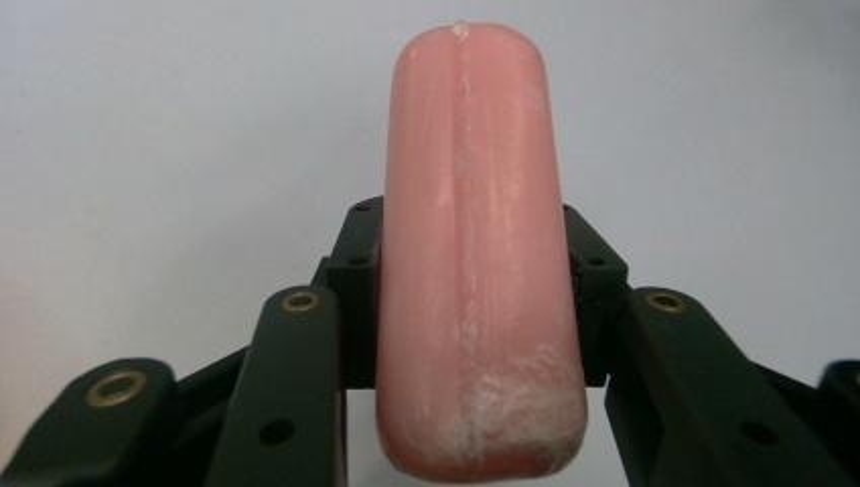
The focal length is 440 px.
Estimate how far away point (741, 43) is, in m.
0.255
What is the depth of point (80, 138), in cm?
19.3
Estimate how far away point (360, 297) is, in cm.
8.0
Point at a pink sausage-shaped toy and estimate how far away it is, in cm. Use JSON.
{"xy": [481, 390], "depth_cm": 6.8}
